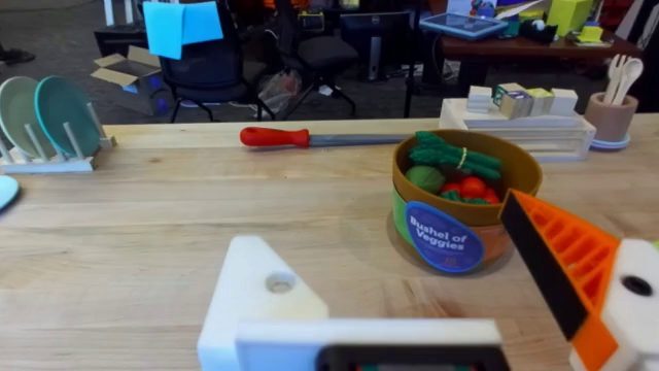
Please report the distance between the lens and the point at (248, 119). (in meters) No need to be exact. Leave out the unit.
2.67
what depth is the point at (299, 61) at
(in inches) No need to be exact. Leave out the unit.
93
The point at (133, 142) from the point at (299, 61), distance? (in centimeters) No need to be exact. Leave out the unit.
190
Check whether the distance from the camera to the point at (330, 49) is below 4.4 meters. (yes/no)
yes
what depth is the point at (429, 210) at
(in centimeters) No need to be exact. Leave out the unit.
33
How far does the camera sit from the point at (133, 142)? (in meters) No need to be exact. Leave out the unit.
0.62
